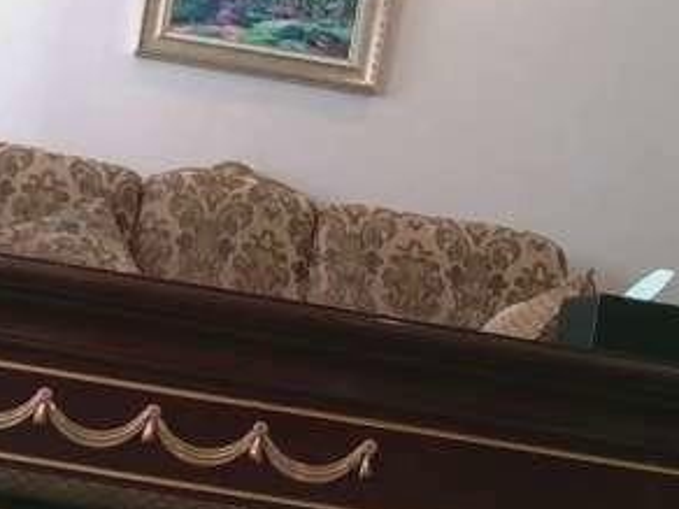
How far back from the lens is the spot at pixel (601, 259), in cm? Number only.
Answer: 316.4
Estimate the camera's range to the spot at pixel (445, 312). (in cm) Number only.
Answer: 264.8
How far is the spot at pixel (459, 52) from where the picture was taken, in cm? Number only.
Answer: 316.9
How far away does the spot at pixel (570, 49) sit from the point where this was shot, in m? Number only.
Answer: 3.227
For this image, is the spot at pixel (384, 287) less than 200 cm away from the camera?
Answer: No.
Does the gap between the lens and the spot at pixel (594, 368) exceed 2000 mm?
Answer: No.
